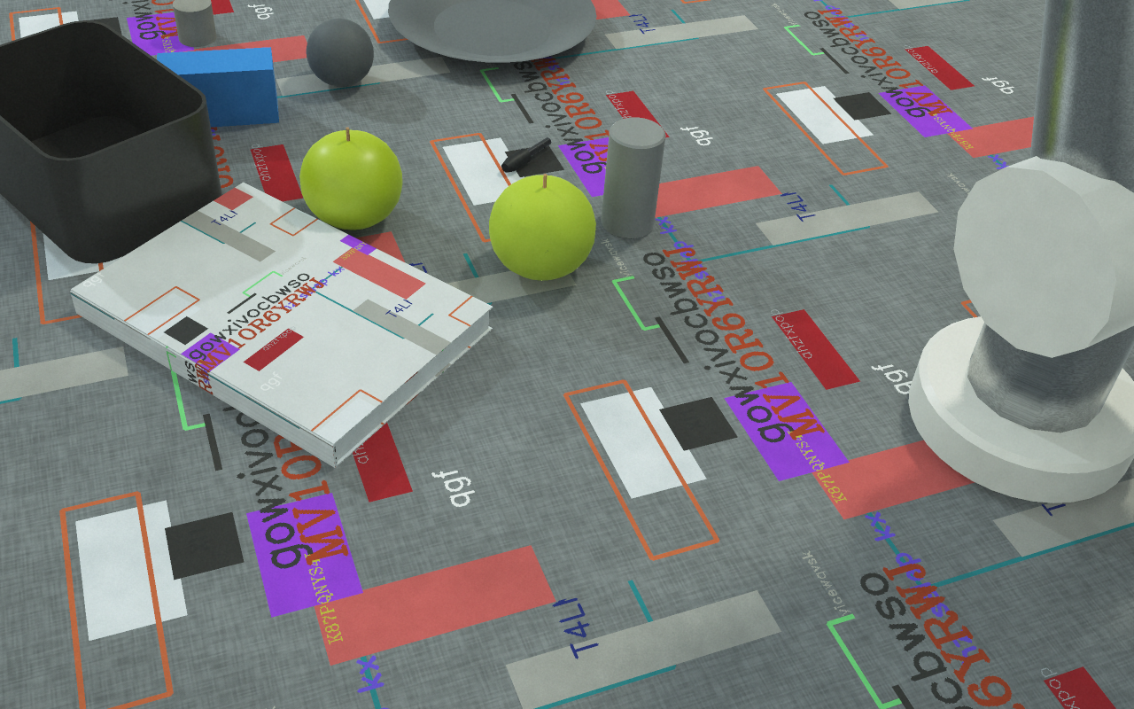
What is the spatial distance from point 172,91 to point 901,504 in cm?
59.3

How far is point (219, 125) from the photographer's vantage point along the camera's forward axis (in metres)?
0.985

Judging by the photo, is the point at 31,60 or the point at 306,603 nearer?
the point at 306,603

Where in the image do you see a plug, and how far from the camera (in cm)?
(524,156), 96.1 cm

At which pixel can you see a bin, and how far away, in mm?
[89,112], 974 mm

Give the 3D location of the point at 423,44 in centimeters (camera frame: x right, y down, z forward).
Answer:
(-12.6, -27.3, 106.5)

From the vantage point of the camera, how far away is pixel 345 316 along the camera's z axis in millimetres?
794

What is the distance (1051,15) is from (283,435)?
1.619 ft

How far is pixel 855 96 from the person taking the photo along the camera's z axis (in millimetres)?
1079

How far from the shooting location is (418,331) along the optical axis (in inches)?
30.98

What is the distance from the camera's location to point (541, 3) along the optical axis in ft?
3.803

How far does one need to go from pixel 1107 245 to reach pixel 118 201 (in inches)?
24.62

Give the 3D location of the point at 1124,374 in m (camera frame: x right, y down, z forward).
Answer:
(0.358, 0.013, 0.774)

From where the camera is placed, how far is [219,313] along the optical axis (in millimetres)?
789

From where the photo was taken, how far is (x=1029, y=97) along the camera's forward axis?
3.595ft

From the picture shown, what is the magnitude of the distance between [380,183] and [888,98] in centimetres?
48.7

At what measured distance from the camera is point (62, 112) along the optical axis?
3.140ft

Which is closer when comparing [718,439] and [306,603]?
[306,603]

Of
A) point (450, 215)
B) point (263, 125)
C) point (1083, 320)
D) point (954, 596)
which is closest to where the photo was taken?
point (1083, 320)
